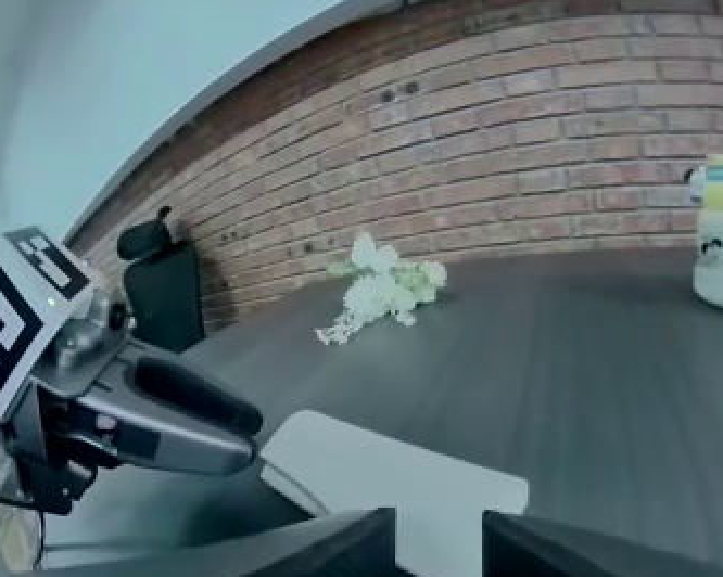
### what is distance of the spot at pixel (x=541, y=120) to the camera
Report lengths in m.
0.668 m

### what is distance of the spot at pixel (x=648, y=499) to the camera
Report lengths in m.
0.100 m

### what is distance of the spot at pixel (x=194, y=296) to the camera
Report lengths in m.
1.248 m

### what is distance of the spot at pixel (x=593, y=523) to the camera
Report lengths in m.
0.103 m

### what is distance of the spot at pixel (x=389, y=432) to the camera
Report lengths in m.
0.226 m

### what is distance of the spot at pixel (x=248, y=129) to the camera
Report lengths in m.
1.089 m

